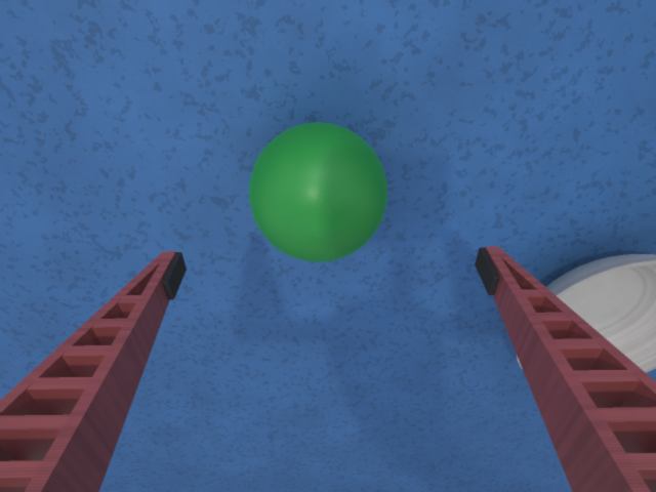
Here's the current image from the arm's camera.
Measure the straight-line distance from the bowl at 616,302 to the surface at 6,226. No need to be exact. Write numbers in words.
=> Sixteen inches
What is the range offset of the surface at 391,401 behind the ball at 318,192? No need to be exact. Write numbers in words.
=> Eight inches
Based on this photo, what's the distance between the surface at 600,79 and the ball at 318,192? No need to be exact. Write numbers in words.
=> Six inches
